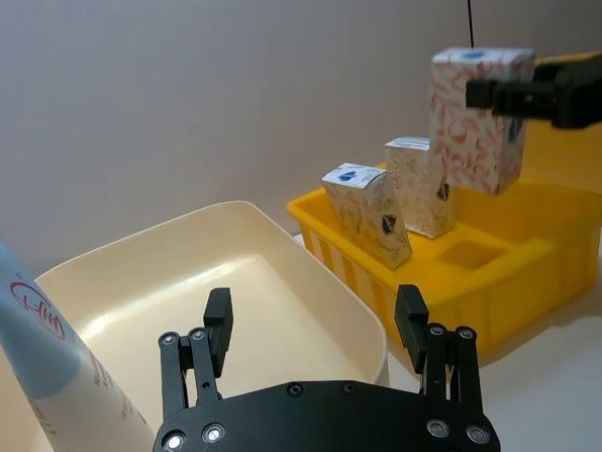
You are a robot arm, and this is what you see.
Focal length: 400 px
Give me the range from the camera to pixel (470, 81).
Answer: Close to 25.8 cm.
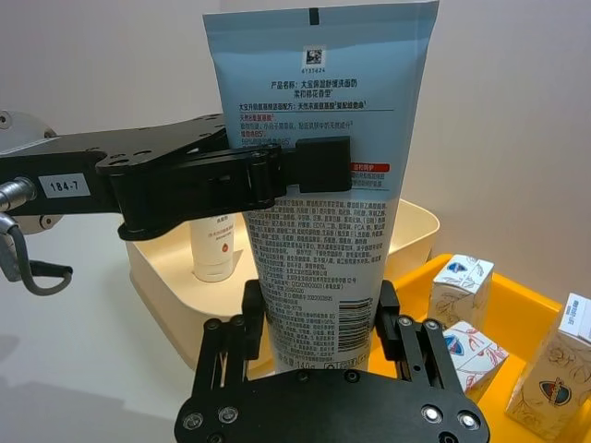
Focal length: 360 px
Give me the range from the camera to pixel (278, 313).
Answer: Close to 15.7 cm.
